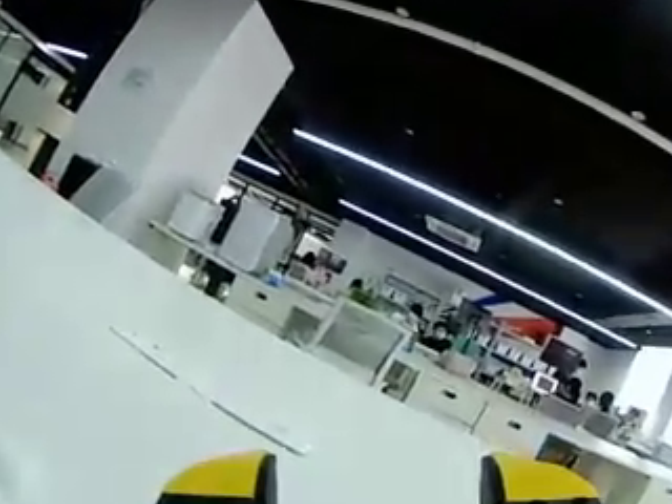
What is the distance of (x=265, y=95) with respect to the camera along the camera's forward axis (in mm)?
3687

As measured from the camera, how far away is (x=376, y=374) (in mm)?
2227

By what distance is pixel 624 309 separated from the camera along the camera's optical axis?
403.9cm

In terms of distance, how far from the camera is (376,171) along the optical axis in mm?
4577

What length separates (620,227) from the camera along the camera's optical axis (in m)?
3.348

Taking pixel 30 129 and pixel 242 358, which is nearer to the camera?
pixel 242 358

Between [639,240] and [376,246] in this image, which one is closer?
[639,240]

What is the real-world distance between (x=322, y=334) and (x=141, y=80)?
7.730ft

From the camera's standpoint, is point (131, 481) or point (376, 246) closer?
point (131, 481)

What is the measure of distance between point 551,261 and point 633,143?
2007 mm

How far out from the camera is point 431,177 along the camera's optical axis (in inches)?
176.85

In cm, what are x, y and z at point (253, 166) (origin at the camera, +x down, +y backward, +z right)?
(-93.8, -480.1, -92.3)

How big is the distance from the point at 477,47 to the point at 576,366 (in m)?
3.265

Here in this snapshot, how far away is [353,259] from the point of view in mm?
4567

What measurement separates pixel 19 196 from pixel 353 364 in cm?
177.1

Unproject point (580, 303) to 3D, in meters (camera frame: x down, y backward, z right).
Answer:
(0.528, -4.118, 2.541)

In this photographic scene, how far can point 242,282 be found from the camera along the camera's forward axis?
99.15 inches

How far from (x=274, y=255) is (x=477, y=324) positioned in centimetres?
238.2

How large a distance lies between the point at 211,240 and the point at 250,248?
0.454 metres

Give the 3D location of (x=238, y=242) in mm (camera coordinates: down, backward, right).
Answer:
(-60, -2677, -598)

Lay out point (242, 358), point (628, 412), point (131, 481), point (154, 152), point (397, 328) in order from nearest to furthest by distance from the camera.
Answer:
1. point (131, 481)
2. point (242, 358)
3. point (397, 328)
4. point (154, 152)
5. point (628, 412)

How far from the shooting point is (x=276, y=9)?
10.082 feet

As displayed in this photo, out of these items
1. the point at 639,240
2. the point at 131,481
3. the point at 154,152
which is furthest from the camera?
the point at 639,240
